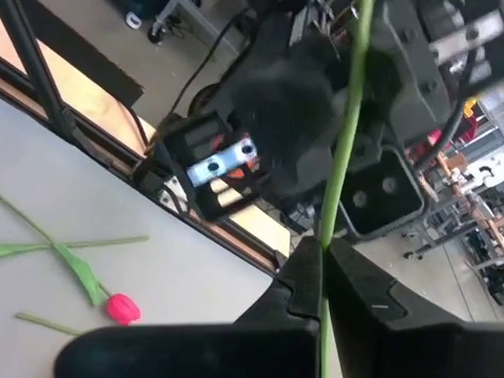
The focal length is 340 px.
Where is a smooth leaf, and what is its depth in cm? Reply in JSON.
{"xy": [79, 264], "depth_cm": 45.2}
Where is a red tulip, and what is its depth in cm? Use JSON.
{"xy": [123, 310], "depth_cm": 44.7}
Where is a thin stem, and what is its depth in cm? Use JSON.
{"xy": [25, 316], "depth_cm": 38.7}
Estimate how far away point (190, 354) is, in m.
0.04
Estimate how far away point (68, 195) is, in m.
0.49
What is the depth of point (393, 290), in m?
0.07
